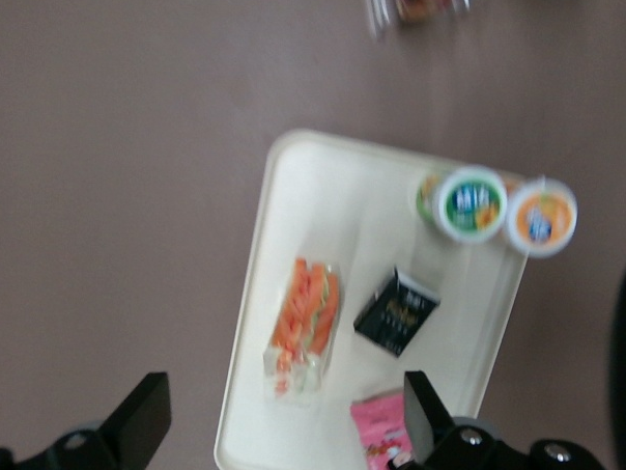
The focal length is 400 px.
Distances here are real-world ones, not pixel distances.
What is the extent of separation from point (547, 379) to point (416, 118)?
30.5cm

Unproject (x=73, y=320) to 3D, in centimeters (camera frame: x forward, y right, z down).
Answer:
(41.5, -25.1, 8.9)

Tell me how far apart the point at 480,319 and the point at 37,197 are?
46.0 centimetres

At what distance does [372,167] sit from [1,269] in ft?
1.279

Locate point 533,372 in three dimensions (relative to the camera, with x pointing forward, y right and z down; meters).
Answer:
(0.415, 0.232, 0.146)

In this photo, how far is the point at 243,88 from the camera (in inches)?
14.67

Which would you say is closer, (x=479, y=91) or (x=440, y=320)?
(x=479, y=91)

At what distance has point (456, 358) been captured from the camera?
0.412 metres

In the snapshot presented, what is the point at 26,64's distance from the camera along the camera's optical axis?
0.372m

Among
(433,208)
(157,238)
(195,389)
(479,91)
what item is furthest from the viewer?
(195,389)

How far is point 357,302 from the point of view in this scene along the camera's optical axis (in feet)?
1.324

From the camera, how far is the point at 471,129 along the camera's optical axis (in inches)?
14.75

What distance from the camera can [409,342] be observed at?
0.409m

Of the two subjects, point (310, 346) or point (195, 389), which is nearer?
point (310, 346)

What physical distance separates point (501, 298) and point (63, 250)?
445 millimetres

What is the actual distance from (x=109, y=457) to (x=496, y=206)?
292mm

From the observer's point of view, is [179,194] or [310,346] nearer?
[310,346]

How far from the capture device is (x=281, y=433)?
1.418ft

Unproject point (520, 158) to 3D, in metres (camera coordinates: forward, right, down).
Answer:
(0.378, 0.198, -0.073)

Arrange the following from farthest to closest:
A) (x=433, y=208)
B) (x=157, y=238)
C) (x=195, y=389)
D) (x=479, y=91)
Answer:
1. (x=195, y=389)
2. (x=157, y=238)
3. (x=479, y=91)
4. (x=433, y=208)

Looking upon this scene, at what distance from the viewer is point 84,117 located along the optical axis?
379 mm

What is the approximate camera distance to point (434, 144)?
0.378m

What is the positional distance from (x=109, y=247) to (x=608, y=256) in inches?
19.69
